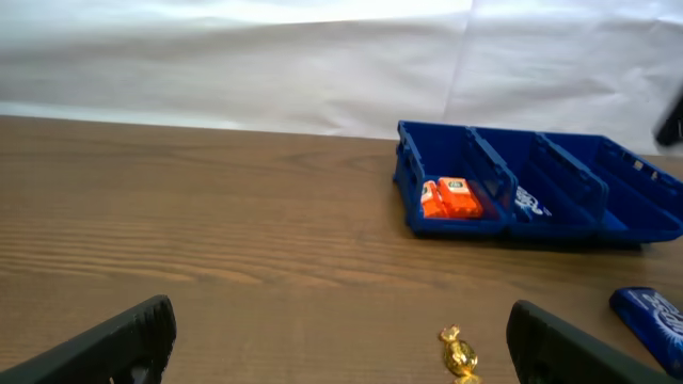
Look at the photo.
How much more forward travel do the fingers need to be level with the blue three-compartment tray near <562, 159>?
A. 160 cm
B. 73 cm
C. 33 cm
D. 350 cm
C

Which way to the blue three-compartment tray from the tool tip, left or right?
A. left
B. right
B

Work out how far the gripper fingertips are from the gold candy near <459, 352>.
A. 43 cm
B. 20 cm
C. 10 cm
D. 92 cm
B

